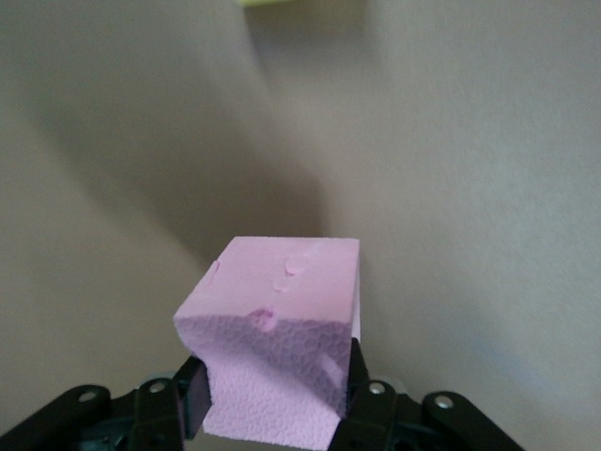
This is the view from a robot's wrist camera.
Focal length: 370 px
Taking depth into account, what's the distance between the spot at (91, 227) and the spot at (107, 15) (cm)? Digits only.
12
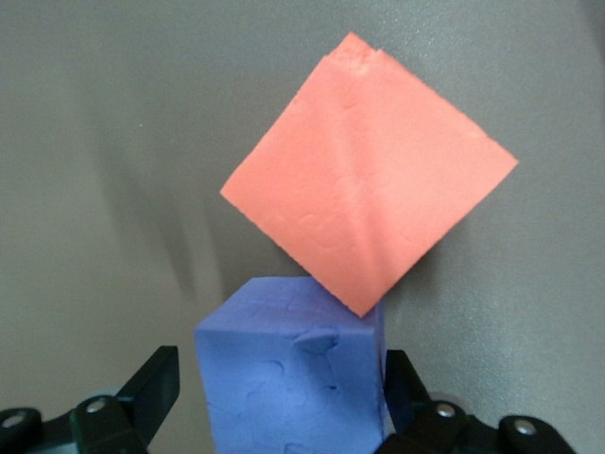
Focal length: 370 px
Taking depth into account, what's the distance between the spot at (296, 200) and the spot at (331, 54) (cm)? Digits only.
4
